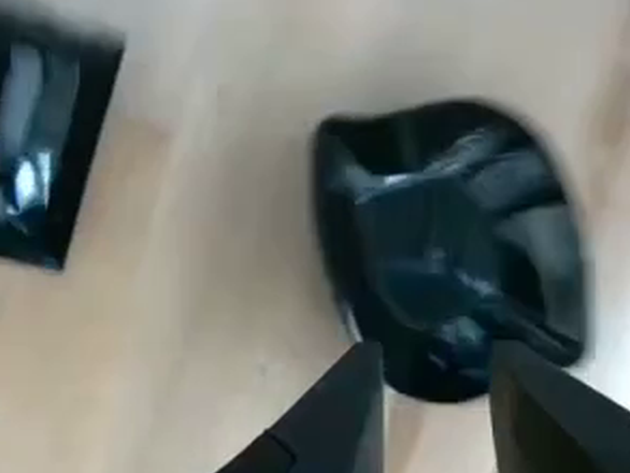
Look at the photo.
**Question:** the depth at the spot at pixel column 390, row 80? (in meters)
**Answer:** 0.221 meters

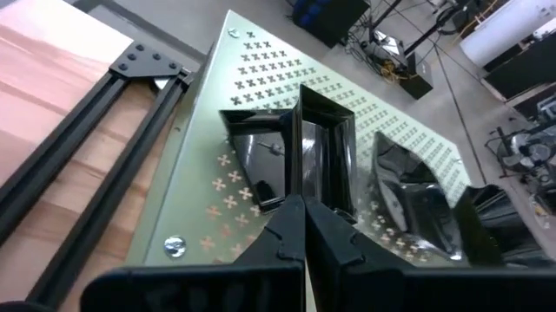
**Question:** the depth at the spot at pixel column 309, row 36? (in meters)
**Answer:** 2.575 meters

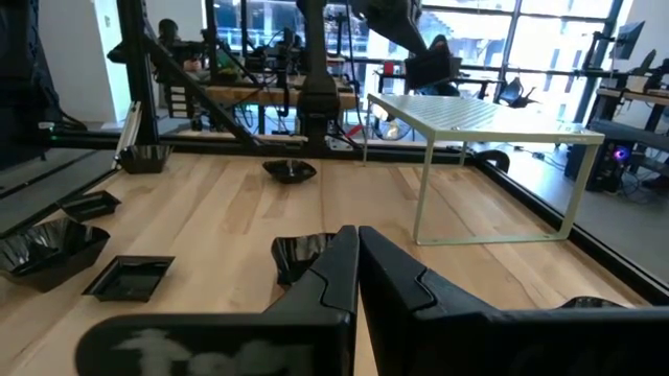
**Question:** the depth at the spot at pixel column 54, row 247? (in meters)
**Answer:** 0.371 meters

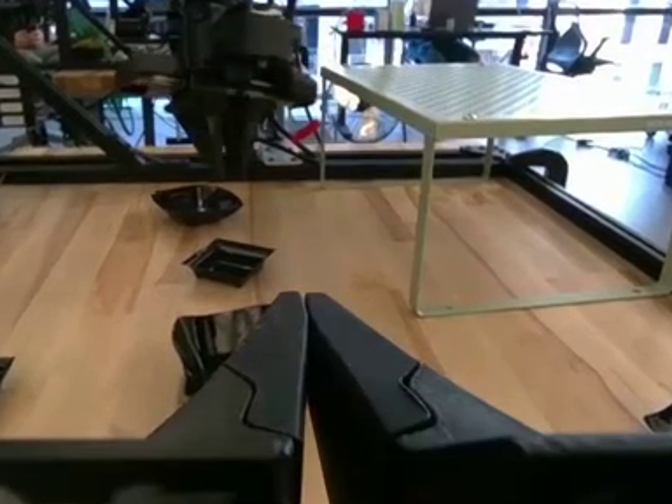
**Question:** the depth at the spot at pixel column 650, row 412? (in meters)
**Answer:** 0.370 meters

